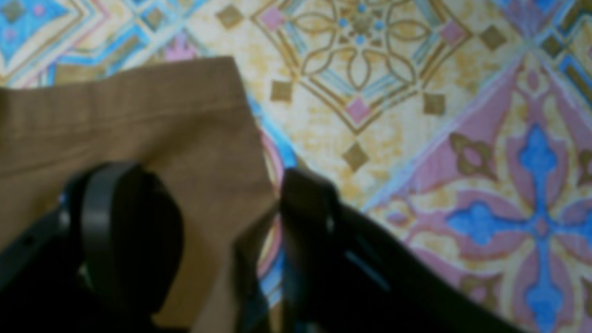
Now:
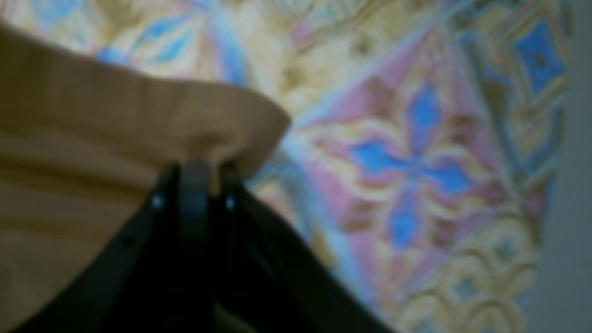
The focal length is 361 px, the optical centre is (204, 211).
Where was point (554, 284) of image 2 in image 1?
out of view
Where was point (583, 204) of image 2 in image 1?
out of view
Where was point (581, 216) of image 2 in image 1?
out of view
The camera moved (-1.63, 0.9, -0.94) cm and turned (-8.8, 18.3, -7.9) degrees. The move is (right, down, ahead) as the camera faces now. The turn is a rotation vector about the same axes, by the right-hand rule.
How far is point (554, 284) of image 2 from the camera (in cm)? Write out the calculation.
Same point in image 1: out of view, so can't triangulate
Estimated depth ≈ 17.4 cm
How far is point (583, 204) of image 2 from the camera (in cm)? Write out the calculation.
Same point in image 1: out of view, so can't triangulate
Estimated depth ≈ 17.5 cm
